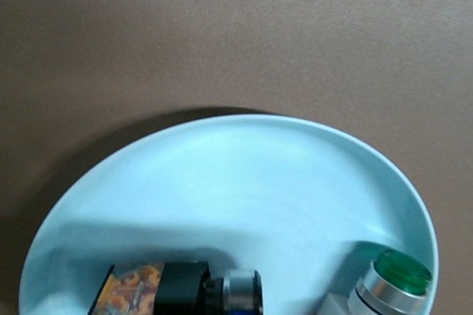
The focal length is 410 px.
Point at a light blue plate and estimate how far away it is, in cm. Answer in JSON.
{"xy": [282, 197], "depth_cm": 18.0}
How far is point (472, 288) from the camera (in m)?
0.218
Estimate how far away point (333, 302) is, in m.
0.199
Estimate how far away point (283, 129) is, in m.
0.164
